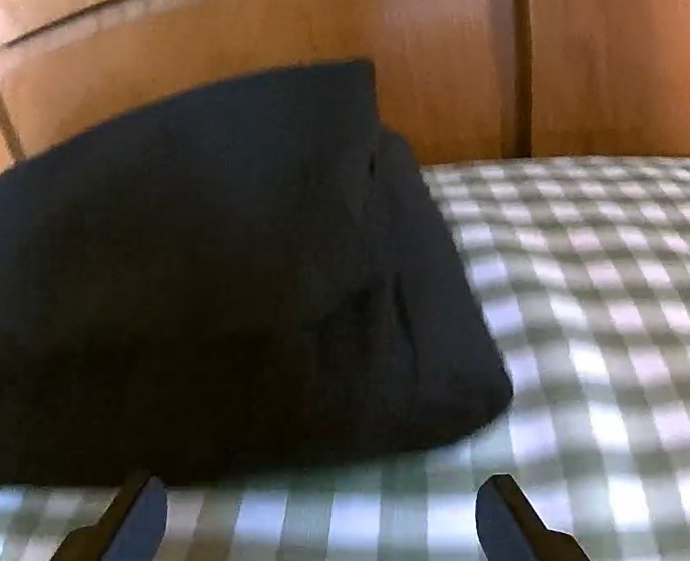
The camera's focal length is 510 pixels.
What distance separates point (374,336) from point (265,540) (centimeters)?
approx 6.9 centimeters

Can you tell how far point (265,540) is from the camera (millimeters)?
I'd say 136 millimeters.

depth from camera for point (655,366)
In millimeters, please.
The depth is 178 millimeters.

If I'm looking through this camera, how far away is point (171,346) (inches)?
Point (171,346) sits about 5.6 inches away.

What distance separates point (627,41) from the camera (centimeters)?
31.4 centimeters from the camera.

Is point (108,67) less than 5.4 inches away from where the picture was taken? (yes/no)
no

